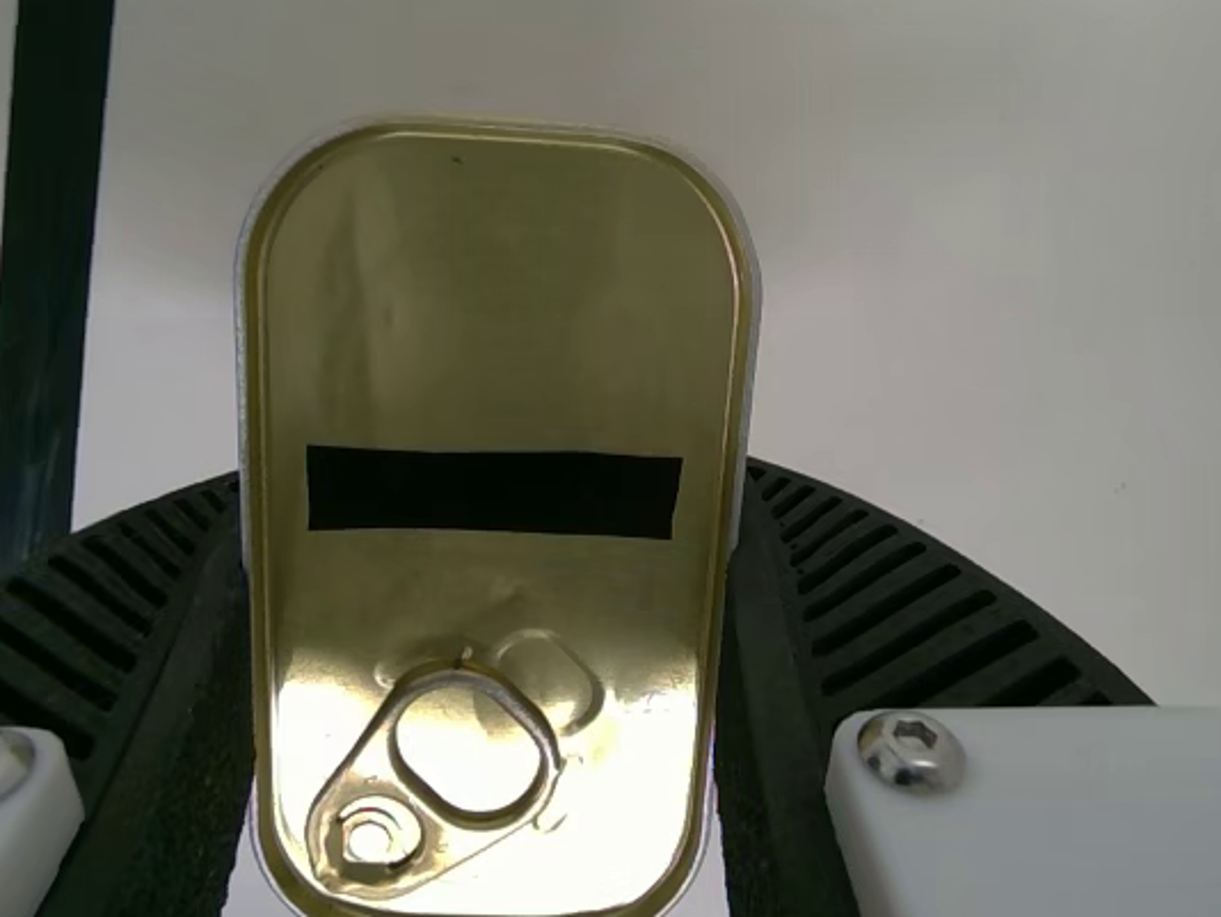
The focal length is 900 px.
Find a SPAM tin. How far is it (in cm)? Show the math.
Pixel: (492, 337)
Opposite edges: (242, 530), (731, 547)
Apparent span = sqrt((731 - 242)^2 + (547 - 530)^2) = 489 px
Physical span ≈ 5.3 cm
Depth = focal length * physical span / apparent span = 900 * 5.3 / 489 = 9.8 cm
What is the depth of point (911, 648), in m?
0.081
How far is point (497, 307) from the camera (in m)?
0.095
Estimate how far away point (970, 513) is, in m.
0.213
